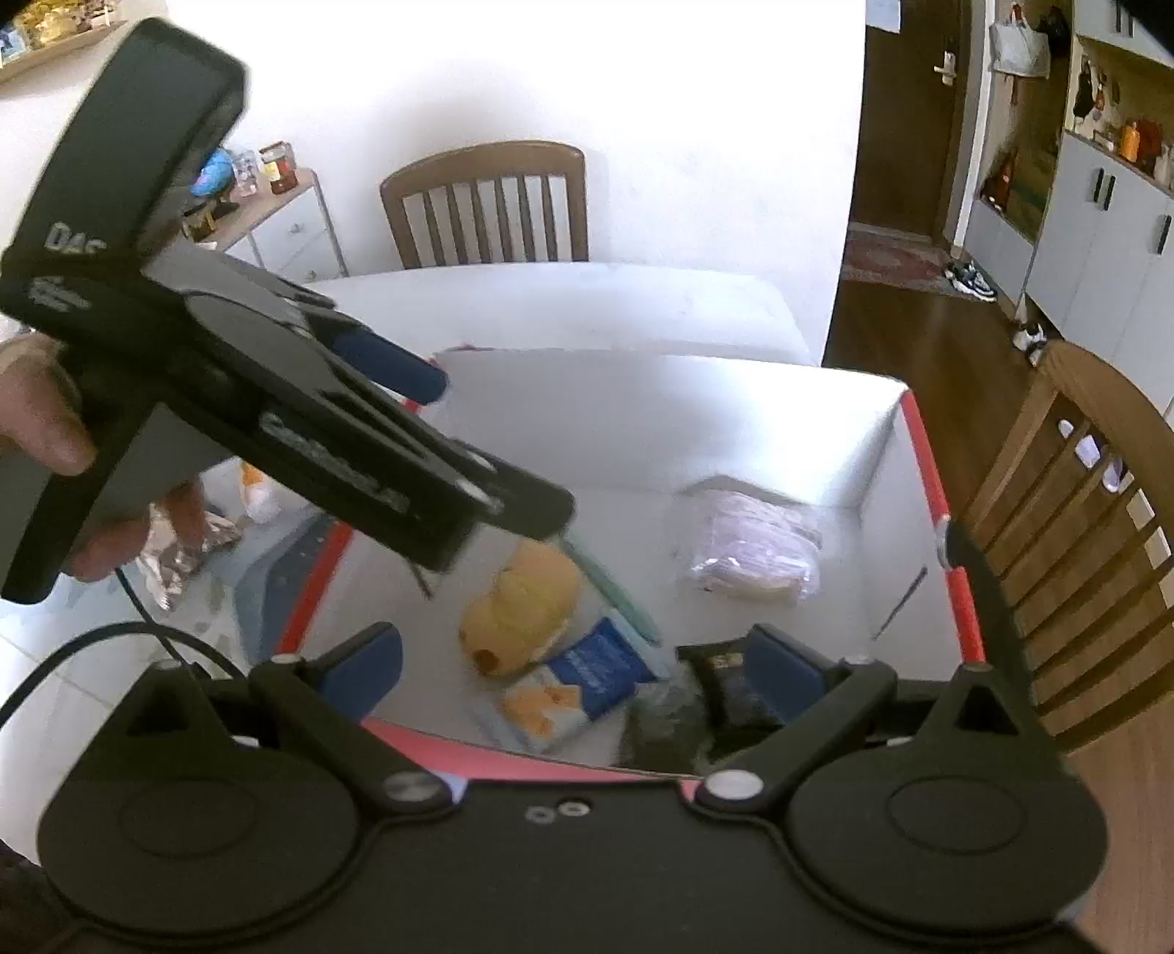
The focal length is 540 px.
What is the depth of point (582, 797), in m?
0.05
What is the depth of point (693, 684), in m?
0.27
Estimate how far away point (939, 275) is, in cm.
204.2
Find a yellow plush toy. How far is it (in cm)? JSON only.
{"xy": [511, 624], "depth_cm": 26.8}
